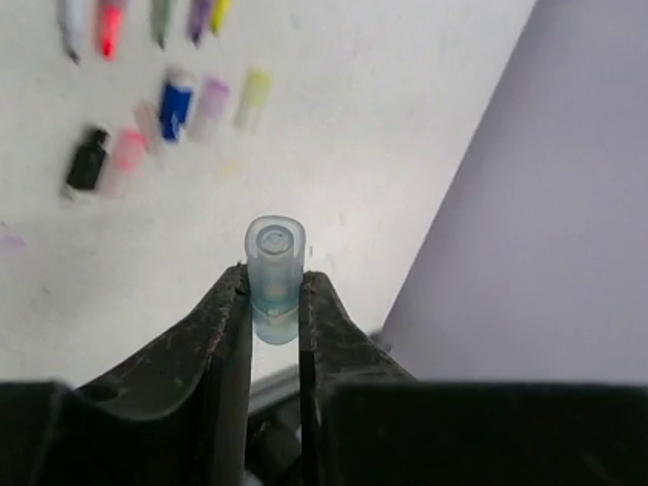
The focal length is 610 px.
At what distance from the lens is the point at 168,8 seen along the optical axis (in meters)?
0.30

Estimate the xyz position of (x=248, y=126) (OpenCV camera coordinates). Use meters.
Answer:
(-0.051, -0.079, 0.406)

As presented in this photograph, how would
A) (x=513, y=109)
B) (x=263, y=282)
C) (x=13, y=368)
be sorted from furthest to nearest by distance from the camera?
(x=513, y=109)
(x=13, y=368)
(x=263, y=282)

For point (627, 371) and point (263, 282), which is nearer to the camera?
point (263, 282)

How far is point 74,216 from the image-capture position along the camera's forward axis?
0.33 metres

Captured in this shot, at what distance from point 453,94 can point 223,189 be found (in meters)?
0.32

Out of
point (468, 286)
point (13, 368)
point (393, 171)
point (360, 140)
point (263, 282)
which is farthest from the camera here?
point (468, 286)

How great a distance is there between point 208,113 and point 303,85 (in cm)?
9.0

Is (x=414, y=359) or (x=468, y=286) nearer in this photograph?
(x=468, y=286)

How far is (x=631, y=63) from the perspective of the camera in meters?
0.69

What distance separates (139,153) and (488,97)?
0.51 m

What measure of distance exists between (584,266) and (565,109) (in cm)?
19.1

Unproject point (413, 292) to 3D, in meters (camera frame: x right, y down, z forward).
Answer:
(0.126, 0.070, 0.870)

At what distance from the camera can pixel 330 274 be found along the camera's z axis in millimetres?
629

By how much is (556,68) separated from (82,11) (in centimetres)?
61.6

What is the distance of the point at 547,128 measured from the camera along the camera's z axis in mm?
747

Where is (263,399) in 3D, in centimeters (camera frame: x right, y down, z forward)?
(-6.4, 16.5, 64.6)

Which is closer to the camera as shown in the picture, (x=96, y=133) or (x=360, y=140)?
(x=96, y=133)

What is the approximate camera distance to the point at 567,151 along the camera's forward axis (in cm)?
73.7

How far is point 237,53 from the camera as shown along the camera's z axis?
362mm

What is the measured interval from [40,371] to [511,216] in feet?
1.96

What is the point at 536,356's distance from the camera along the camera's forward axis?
788 millimetres

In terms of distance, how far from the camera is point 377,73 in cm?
50.0
